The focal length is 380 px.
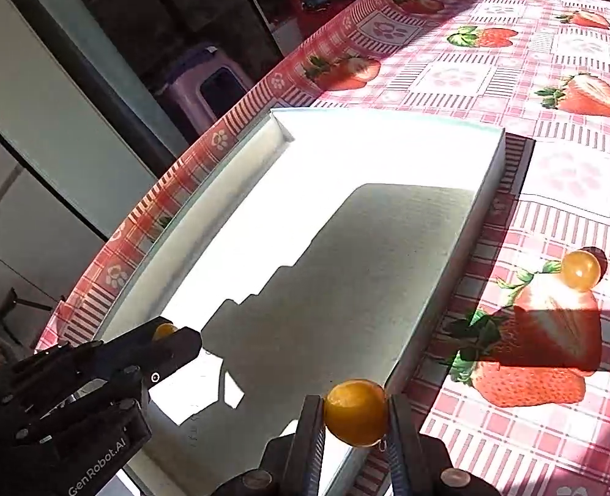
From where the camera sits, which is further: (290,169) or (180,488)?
(290,169)

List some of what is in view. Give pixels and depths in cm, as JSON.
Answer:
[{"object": "purple stool", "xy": [206, 85], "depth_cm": 131.7}, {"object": "orange fruit", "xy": [355, 412], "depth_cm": 10.4}, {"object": "strawberry-print tablecloth", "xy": [547, 41], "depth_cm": 32.2}]

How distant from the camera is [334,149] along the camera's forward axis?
0.309m

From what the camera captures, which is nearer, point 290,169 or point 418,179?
point 418,179

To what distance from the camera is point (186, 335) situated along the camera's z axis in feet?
0.641

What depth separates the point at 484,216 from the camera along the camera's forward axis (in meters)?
0.207

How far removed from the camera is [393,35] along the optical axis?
0.436 meters

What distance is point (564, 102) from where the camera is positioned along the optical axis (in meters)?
0.249

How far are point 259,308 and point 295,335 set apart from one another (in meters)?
0.035

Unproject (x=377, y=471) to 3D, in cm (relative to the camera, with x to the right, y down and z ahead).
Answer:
(3.2, 10.2, 14.9)

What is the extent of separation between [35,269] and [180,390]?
3.963ft

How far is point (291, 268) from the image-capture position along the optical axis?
0.245 meters

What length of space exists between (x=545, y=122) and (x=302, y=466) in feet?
0.964

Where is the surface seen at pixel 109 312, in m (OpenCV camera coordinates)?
(-0.152, 0.043, 0.260)

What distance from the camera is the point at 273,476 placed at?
0.076 m

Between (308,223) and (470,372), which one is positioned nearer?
(470,372)

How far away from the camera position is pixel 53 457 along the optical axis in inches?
3.93

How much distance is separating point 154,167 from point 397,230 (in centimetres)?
124.3
